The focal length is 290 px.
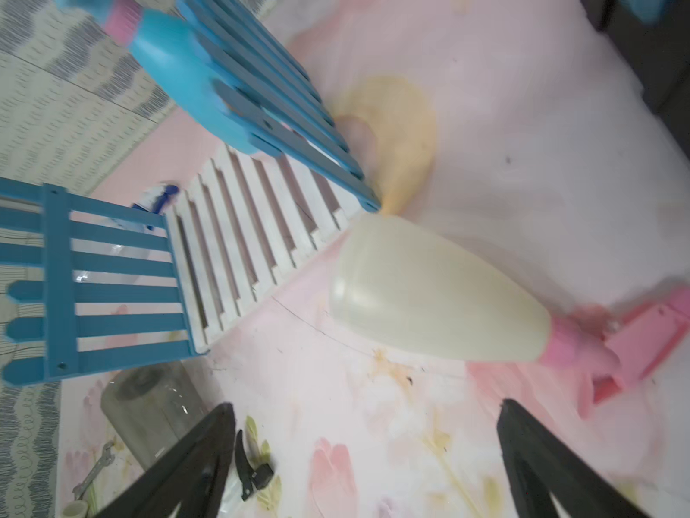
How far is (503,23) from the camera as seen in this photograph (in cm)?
23.3

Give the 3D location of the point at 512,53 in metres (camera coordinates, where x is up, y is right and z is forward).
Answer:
(0.158, 0.138, 0.227)

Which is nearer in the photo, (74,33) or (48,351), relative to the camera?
(48,351)

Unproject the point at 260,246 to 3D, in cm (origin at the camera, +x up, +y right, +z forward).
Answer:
(1.4, -9.4, 33.4)

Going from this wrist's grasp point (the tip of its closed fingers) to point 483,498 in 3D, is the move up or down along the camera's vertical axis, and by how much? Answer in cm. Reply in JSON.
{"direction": "down", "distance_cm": 11.2}

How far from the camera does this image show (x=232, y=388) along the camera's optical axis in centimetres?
35.9

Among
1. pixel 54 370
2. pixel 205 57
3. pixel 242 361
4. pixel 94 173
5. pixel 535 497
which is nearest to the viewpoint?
pixel 535 497

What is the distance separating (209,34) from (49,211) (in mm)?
297

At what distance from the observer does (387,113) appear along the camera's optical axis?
0.282 metres

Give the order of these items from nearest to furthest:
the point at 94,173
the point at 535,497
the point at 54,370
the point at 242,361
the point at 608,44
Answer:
the point at 535,497, the point at 608,44, the point at 54,370, the point at 242,361, the point at 94,173

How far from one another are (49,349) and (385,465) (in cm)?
30.9

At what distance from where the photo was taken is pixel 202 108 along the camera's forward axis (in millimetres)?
258

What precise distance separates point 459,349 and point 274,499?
25.9 cm

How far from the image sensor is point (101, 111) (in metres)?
0.538

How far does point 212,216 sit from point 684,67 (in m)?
0.433

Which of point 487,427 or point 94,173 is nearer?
point 487,427

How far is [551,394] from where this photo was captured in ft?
0.624

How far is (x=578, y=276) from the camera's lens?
7.45 inches

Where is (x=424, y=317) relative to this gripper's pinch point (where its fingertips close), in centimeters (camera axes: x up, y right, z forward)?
(1.6, 4.2, 8.0)

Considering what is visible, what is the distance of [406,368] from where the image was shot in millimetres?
246

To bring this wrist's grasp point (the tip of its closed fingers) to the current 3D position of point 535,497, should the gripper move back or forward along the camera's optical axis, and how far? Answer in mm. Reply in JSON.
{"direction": "back", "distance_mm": 18}

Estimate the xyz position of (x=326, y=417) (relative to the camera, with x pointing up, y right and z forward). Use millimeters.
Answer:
(-141, -17, 283)

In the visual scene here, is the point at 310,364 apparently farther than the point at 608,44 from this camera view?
Yes

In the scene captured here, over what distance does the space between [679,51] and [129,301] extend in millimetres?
489

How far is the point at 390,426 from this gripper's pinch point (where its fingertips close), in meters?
0.177

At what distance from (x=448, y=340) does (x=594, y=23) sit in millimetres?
230

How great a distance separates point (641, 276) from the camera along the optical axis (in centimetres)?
17.2
